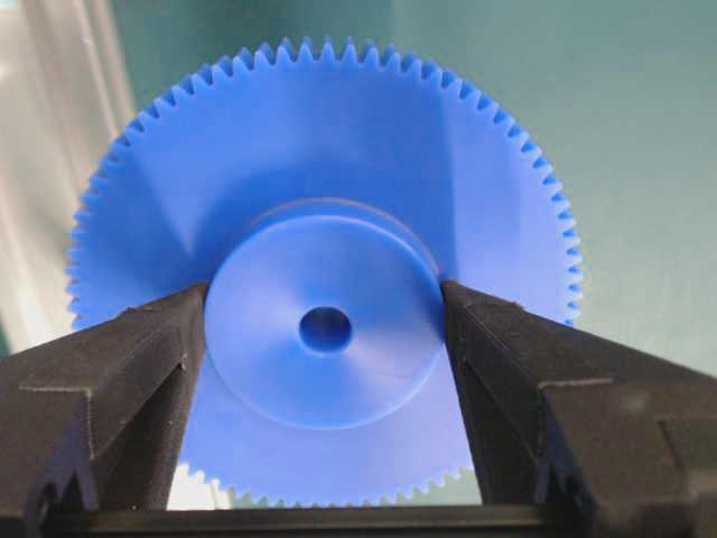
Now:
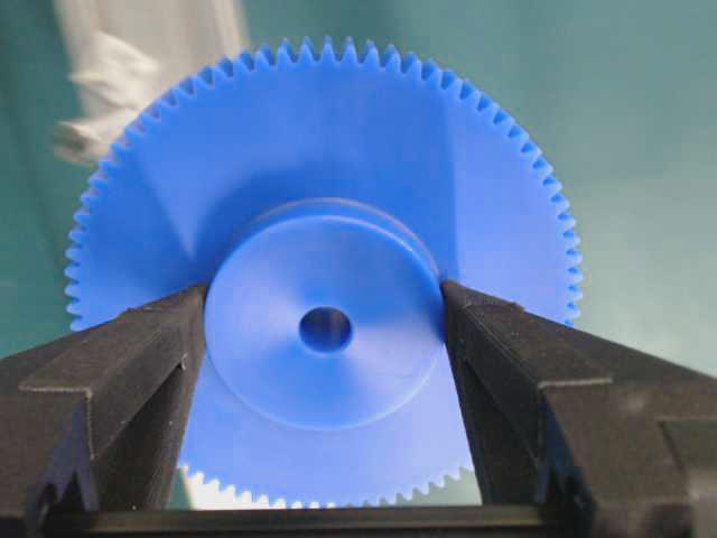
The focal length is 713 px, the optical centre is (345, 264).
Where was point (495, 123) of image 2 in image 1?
moved
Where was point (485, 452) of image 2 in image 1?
on the gripper
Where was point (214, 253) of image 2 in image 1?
moved
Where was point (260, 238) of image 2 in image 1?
moved
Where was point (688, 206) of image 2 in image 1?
[601, 120]
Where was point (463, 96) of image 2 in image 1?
moved
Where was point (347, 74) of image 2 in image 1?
moved
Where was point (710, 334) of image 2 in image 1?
[630, 267]
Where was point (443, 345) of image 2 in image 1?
moved
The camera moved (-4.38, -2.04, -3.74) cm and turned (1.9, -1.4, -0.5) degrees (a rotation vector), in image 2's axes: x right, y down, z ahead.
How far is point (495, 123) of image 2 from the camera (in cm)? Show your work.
Match in image 1: it moved, so can't triangulate
Depth ≈ 16.3 cm
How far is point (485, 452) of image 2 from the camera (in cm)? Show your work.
Match in image 1: it moves with the camera, so can't triangulate
Depth ≈ 13.6 cm
